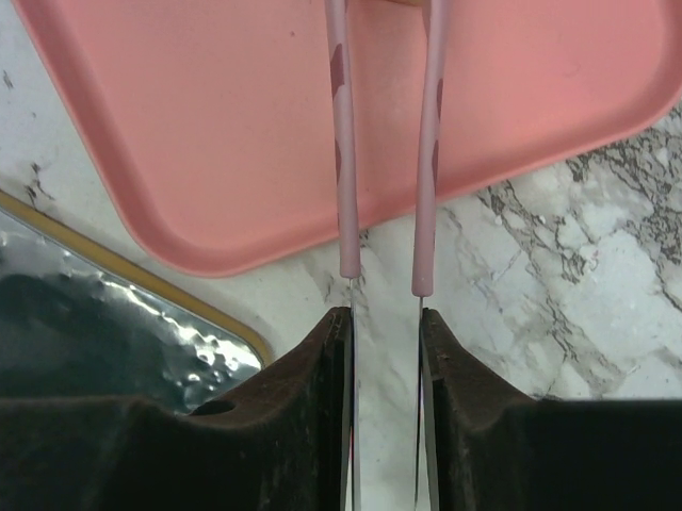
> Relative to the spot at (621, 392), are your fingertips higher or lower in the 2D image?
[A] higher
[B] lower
A
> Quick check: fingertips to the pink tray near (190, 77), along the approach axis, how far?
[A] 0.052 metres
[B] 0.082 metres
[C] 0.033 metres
B
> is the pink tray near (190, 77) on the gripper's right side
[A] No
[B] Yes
A
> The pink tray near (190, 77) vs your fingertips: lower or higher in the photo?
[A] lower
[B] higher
B
